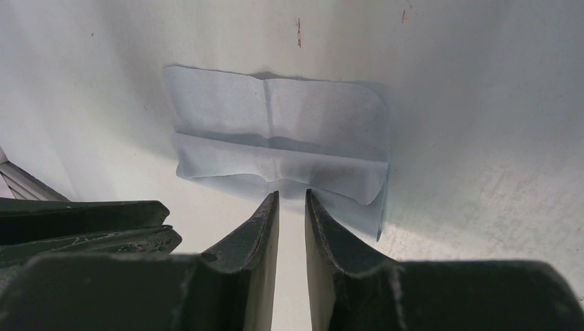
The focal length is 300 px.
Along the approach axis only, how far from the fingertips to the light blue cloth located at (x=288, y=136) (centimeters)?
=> 2.1
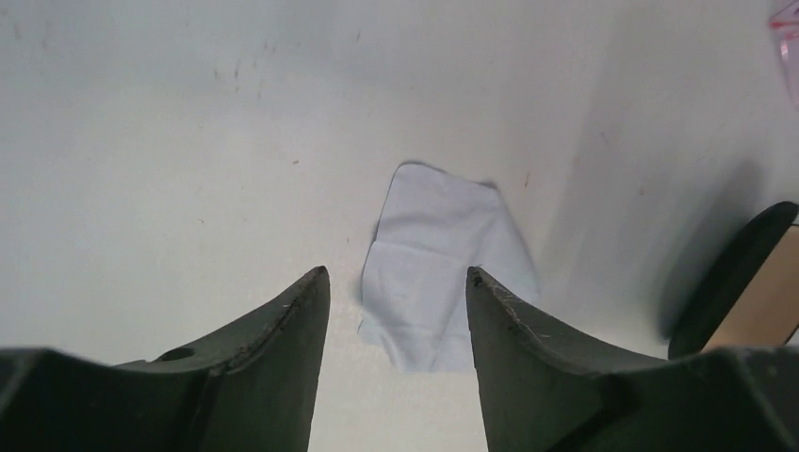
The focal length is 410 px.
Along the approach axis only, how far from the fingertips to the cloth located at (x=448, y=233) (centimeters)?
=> 8.7
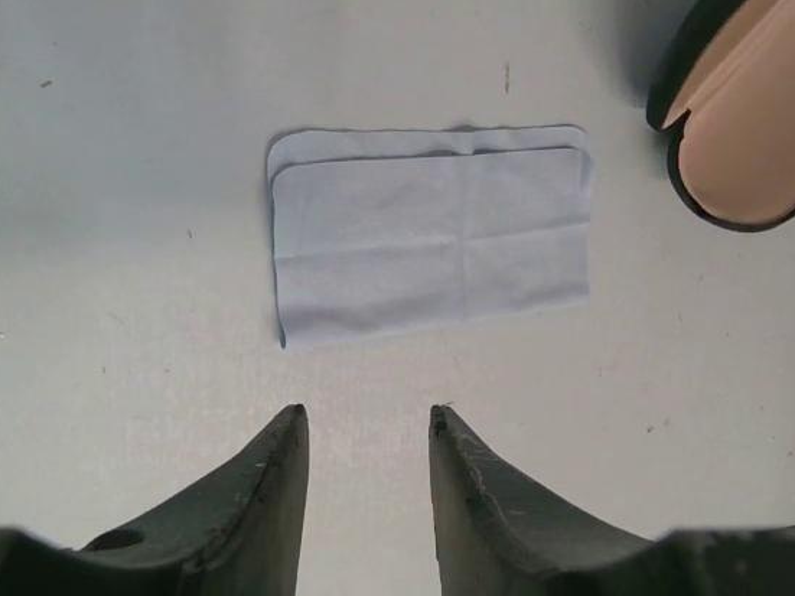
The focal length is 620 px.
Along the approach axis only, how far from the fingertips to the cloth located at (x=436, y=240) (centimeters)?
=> 9.8
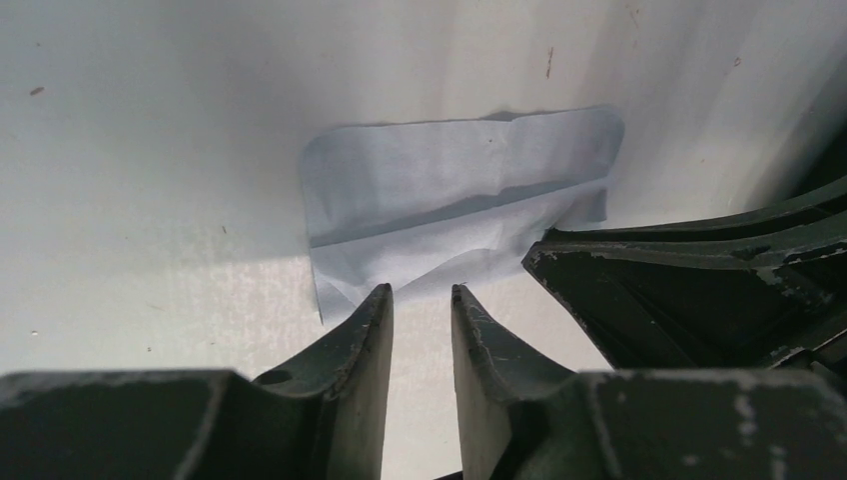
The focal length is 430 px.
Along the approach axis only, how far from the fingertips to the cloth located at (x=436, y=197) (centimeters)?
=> 3.6
